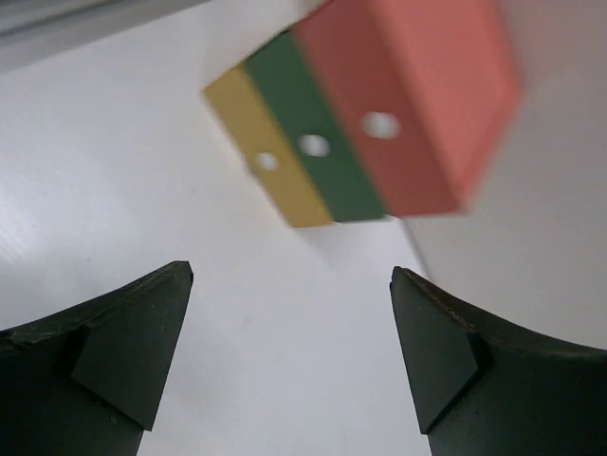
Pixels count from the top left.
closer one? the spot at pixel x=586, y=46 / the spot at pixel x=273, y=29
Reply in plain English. Should be the spot at pixel x=586, y=46.
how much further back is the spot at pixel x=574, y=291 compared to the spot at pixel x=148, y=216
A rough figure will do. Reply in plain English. That's about 18 cm.
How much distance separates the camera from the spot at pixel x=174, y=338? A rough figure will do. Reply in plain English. I'd estimate 13 cm.
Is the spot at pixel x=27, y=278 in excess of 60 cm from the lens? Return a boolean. false
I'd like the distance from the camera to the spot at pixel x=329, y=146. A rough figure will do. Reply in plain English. Roughly 32 cm from the viewpoint.
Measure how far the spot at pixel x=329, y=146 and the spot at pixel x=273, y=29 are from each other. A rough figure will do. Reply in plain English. My estimate is 22 cm.
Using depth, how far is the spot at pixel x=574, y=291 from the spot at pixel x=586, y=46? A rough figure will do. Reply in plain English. About 33 cm, straight-line.
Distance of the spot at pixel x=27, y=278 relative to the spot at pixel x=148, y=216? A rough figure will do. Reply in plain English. I get 10 cm.
